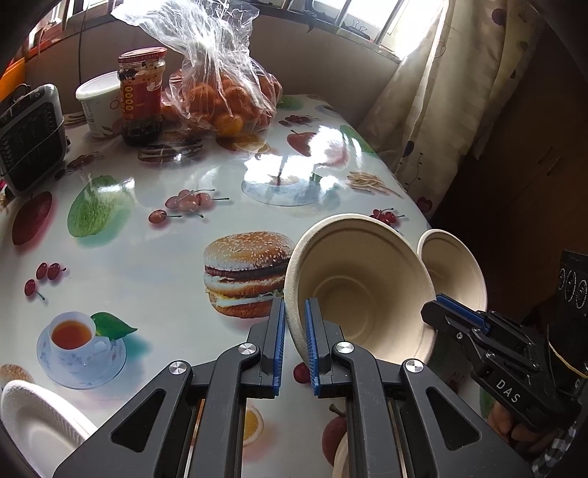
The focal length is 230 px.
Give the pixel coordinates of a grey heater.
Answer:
(29, 139)

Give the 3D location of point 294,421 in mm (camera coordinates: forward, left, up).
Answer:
(137, -2, -135)

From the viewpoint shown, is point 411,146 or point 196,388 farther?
point 411,146

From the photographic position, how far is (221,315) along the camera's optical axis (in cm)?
16.8

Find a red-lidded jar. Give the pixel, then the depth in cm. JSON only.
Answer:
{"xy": [142, 95], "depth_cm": 18.4}

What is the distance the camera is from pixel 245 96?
0.265 m

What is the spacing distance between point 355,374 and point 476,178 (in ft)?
3.195

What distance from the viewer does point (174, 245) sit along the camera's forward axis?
18.6cm

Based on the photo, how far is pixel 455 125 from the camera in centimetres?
34.8

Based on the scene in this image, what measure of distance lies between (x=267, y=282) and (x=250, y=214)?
0.077 meters

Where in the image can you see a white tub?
(97, 103)

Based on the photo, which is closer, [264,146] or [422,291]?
[422,291]

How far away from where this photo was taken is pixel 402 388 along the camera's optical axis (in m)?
0.062

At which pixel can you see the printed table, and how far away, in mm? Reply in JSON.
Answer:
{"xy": [147, 257], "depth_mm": 171}

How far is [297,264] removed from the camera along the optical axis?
0.133 m

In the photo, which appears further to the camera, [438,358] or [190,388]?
[438,358]

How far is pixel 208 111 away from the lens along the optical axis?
0.844 feet

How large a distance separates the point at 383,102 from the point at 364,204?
1.515 feet

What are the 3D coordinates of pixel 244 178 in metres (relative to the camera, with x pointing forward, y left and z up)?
(0.259, 0.057, 0.082)

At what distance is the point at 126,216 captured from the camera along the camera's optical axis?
0.183 metres

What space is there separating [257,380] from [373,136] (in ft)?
2.358

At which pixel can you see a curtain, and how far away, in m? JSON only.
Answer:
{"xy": [440, 91], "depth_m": 0.318}

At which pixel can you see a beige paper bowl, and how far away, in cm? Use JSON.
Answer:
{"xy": [360, 286], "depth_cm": 18.9}
